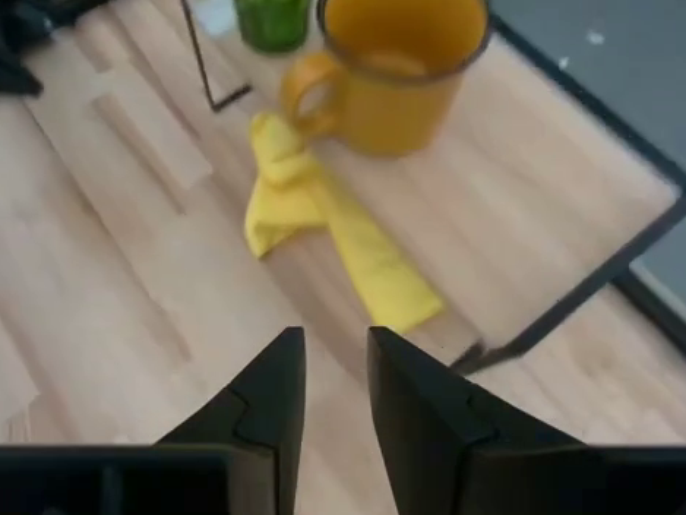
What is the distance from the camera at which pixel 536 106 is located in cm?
40.1

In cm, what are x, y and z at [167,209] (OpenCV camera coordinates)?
(-19.5, -5.3, 51.0)

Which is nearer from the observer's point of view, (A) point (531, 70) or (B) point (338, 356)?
(A) point (531, 70)

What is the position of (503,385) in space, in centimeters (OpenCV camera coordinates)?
(15.5, 12.5, 47.5)

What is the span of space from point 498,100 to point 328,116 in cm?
14.7

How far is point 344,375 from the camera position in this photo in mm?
463

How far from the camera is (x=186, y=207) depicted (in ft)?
1.683

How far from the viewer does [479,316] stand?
1.112ft

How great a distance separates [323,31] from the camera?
0.295m

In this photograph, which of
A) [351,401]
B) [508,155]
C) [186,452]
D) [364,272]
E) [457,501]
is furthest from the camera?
[364,272]

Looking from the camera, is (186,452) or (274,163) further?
(274,163)

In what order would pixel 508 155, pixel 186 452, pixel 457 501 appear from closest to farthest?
1. pixel 186 452
2. pixel 457 501
3. pixel 508 155

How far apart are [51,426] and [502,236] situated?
1.424 feet

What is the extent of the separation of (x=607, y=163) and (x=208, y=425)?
0.404m

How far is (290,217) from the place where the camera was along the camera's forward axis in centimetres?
48.1

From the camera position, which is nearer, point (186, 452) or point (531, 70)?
point (186, 452)

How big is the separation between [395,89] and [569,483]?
0.282 m

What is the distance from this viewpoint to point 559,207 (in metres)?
0.371

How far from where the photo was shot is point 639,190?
1.241ft

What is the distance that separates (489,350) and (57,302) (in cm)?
41.6

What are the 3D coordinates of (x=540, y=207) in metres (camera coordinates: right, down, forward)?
(0.147, -0.038, 0.370)

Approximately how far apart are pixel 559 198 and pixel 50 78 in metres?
0.589

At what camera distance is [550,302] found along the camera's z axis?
345mm
